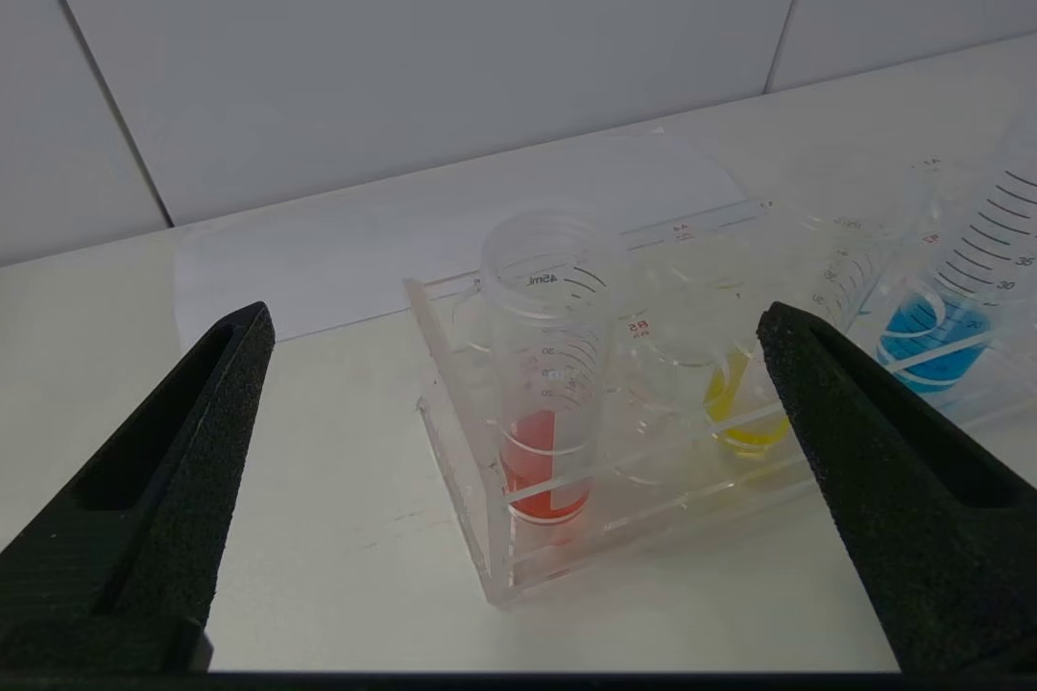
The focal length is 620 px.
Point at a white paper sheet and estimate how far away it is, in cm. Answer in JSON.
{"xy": [316, 255], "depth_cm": 32.5}
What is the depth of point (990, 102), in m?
0.409
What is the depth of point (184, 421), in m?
0.088
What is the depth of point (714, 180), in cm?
35.6
